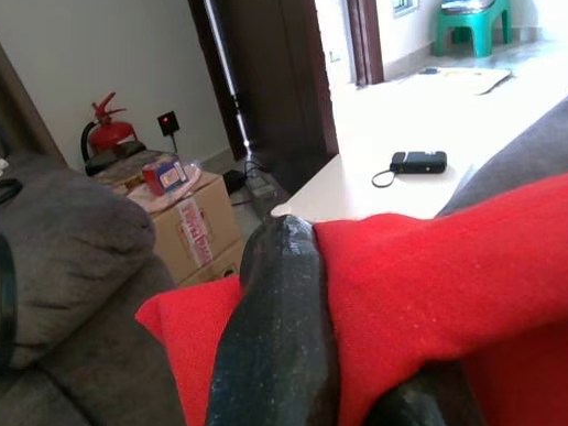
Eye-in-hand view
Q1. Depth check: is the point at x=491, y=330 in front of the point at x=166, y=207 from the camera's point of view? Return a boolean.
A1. True

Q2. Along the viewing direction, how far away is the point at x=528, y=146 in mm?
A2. Its depth is about 545 mm.

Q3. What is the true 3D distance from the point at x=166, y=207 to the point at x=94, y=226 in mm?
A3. roughly 314 mm

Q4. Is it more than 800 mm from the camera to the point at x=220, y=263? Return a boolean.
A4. True

